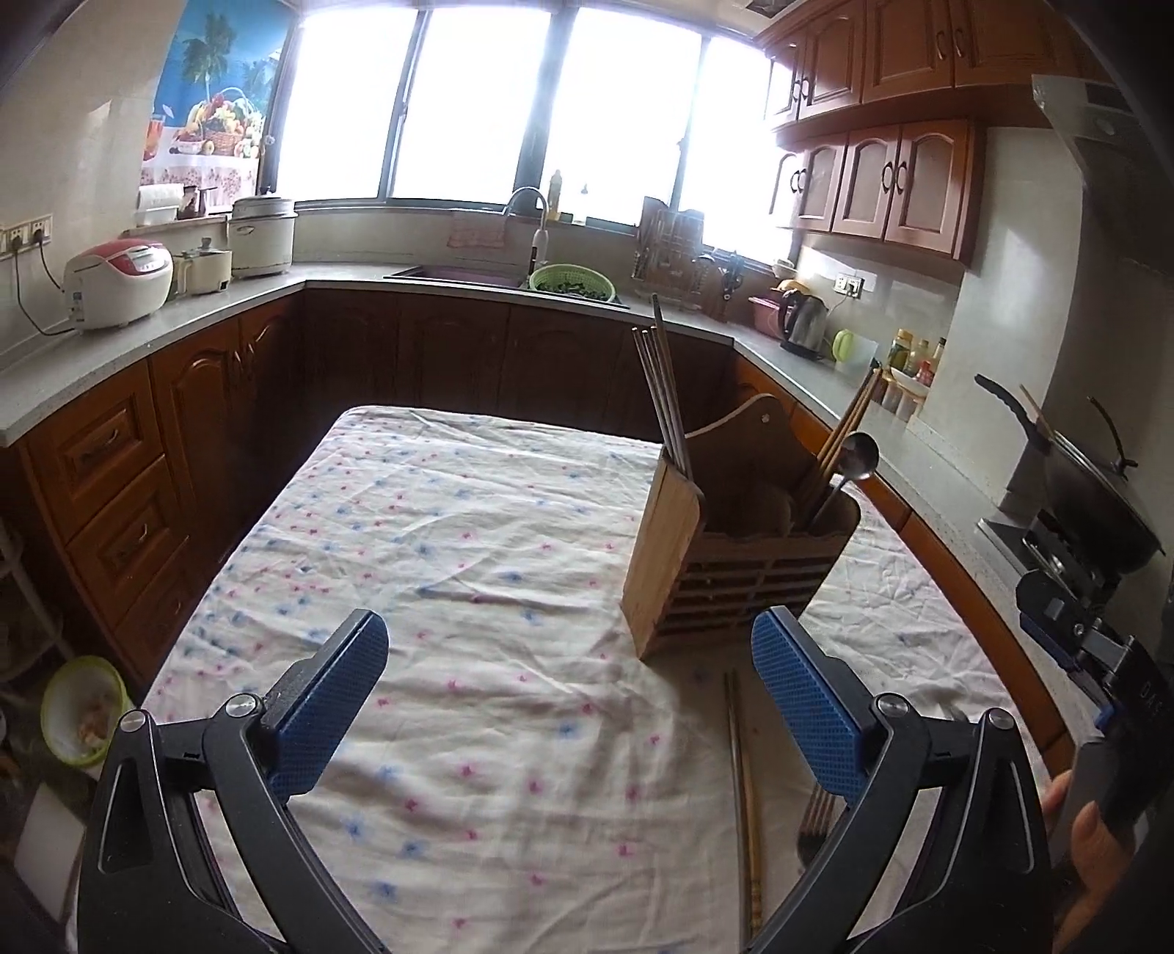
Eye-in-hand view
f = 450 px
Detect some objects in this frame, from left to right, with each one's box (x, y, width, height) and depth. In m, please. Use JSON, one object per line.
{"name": "white rice cooker", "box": [228, 195, 69, 83], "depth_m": 1.112}
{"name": "green basket", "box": [529, 264, 87, 38], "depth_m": 1.549}
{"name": "wooden utensil holder", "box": [621, 395, 239, 264], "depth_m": 0.261}
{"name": "chopstick", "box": [652, 294, 41, 187], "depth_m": 0.255}
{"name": "electric kettle", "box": [780, 288, 48, 72], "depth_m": 1.355}
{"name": "metal fork", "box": [797, 784, 42, 86], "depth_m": 0.198}
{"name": "metal ladle", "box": [809, 432, 70, 94], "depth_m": 0.286}
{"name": "seasoning bottle", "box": [887, 329, 26, 41], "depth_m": 1.095}
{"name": "seasoning bottle", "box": [900, 338, 30, 38], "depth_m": 1.029}

